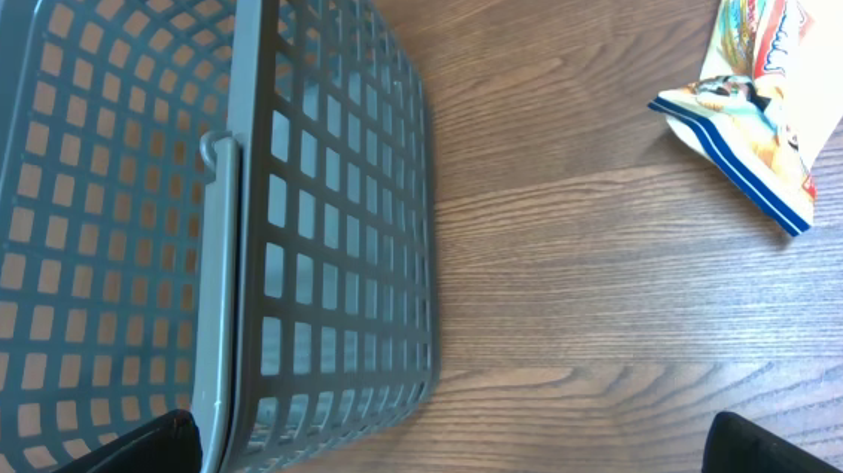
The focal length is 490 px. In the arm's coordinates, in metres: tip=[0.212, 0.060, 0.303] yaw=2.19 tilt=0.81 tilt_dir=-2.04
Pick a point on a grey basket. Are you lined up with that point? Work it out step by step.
Grey basket: at (222, 296)
Going straight down, the gripper lands at: (618, 401)
Offset right in the image ≈ -0.113 m
Offset up in the image ≈ 0.043 m
Image right, in the arm's axes = (cos(yaw), sin(yaw)) = (cos(2.19), sin(2.19)) = (-0.580, 0.814)
Image up, in the arm's axes = (-sin(yaw), cos(yaw)) = (-0.814, -0.580)
Move = offset right × image right + offset up × image up = -0.113 × (-0.580, 0.814) + 0.043 × (-0.814, -0.580) = (0.031, -0.117) m
Target = tip + move = (0.212, 0.060) + (0.031, -0.117) = (0.243, -0.057) m
Distance to move = √(0.031² + (-0.117)²) = 0.121 m
Lined up (within 0.02 m)? 0.121 ≥ 0.02, so no
